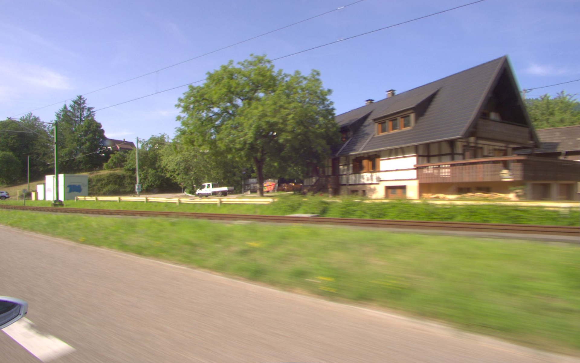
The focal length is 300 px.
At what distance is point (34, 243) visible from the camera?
7907 mm

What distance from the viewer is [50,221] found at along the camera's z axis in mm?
10095

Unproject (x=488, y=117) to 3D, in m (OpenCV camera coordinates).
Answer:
(14.49, -4.88, 21.63)

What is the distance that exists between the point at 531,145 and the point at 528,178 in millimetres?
7850

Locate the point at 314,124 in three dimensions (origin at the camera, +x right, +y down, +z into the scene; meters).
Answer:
(2.00, -4.90, 24.34)

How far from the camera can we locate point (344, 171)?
1068 inches

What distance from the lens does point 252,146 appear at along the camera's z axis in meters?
28.6

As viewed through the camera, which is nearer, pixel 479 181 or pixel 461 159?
pixel 479 181

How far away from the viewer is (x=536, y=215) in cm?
995

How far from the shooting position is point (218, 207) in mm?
18024

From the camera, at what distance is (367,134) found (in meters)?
26.2

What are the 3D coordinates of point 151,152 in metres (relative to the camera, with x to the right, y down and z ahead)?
(-35.53, -8.50, 75.86)

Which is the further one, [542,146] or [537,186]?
[542,146]

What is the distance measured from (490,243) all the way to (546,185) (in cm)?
1801

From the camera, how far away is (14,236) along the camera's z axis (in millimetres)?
8919

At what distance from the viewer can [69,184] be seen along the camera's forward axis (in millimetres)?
33668

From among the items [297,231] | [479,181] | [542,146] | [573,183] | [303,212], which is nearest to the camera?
[297,231]

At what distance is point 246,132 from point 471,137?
1579cm

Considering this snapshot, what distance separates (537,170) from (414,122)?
7.88 meters

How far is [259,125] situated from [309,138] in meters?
5.41

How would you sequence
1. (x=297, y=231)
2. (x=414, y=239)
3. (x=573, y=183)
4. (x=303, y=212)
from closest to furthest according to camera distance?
(x=414, y=239)
(x=297, y=231)
(x=303, y=212)
(x=573, y=183)

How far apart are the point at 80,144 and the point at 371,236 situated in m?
95.0

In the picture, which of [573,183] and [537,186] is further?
[573,183]
